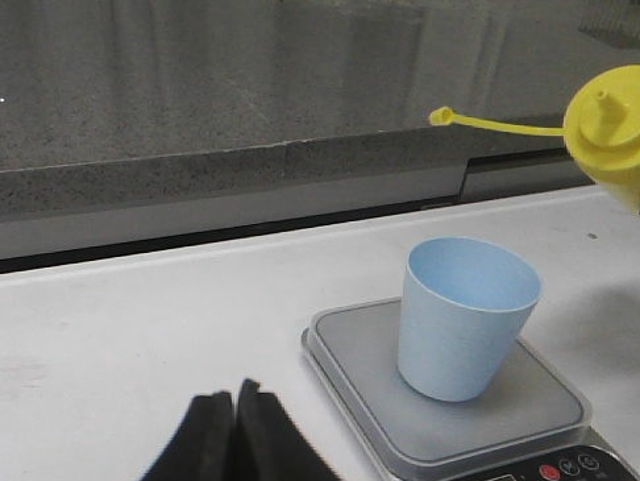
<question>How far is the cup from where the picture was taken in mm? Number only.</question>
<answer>354</answer>
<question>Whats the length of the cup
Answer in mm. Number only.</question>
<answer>102</answer>
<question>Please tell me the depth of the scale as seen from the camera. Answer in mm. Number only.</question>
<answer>407</answer>
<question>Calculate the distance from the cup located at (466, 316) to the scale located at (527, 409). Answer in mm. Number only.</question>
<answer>98</answer>
